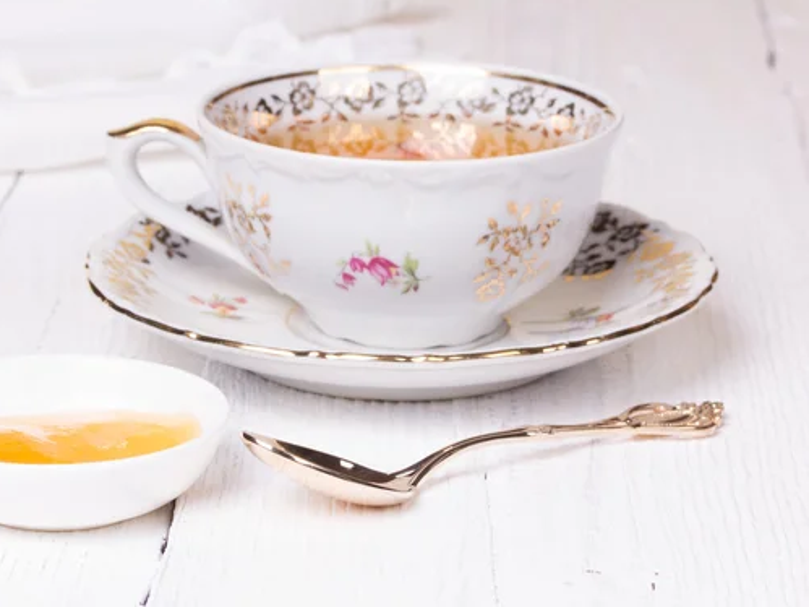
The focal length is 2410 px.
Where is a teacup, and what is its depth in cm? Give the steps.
Location: (391, 192)
Edge pixels: (119, 182), (595, 197)
Apparent size = √((595 - 119)² + (197 - 182)²) = 476 px
True size ≈ 10.9 cm
Distance = focal length × true size / apparent size = 2410 × 10.9 / 476 = 55.2 cm
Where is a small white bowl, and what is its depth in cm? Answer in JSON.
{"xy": [54, 395], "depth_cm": 52.0}
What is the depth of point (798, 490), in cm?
51.1
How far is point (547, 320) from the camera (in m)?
0.583
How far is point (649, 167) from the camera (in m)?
0.757
